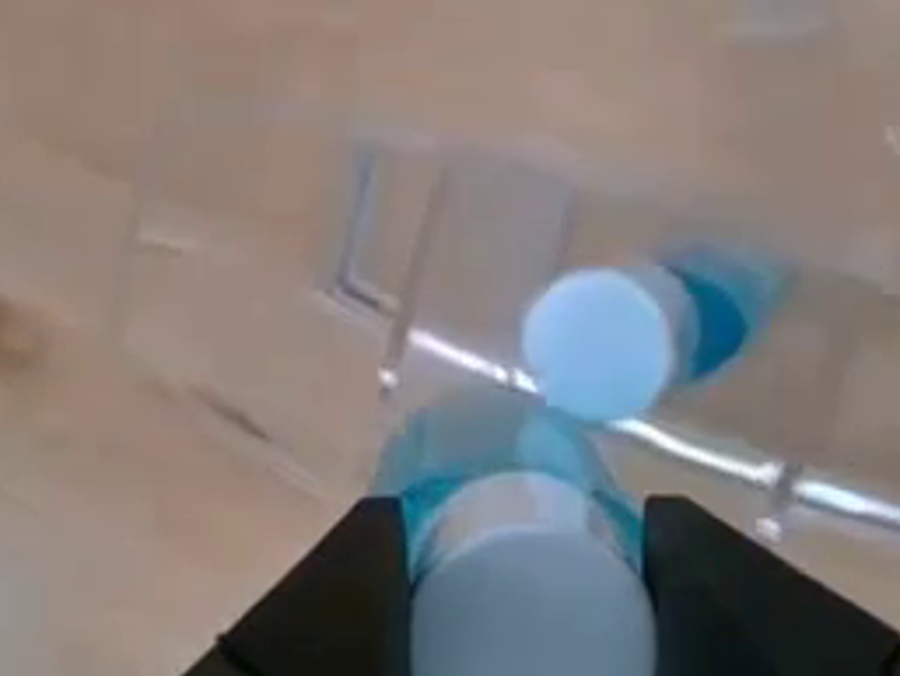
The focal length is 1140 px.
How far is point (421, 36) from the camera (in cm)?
26.1
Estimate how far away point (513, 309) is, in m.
0.267
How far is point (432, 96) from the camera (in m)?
0.264
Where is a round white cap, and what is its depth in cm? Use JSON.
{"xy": [611, 313], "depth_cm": 17.3}
